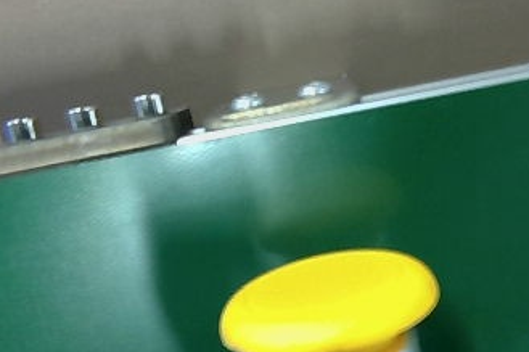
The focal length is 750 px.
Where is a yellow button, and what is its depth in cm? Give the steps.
Location: (327, 311)
Opposite edges: (222, 340), (437, 286)
Span in the image = √((437 - 222)² + (340 - 286)²) = 222 px
Physical span ≈ 4.3 cm
Distance from the camera = focal length × physical span / span in the image = 750 × 4.3 / 222 = 14.5 cm
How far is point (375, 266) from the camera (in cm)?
14.9
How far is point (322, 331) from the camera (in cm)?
13.3
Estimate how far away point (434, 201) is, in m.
0.161
